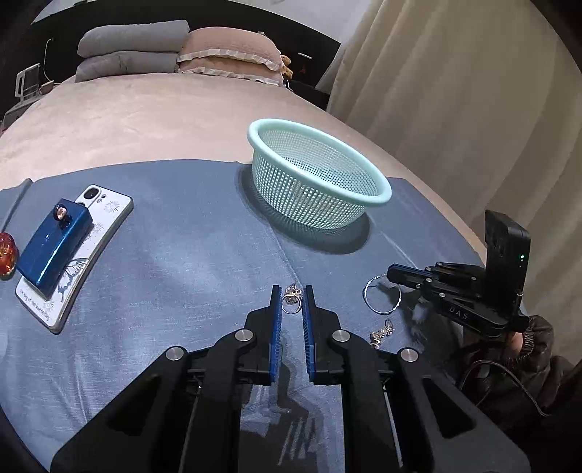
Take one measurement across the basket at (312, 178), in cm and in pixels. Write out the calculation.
True size: about 13.4 cm
Opposite edges: (253, 148), (370, 206)
Apparent size = sqrt((370 - 253)^2 + (206 - 148)^2) = 131 px
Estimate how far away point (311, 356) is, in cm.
6.9
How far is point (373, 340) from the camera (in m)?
0.189
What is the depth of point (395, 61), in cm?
103.5
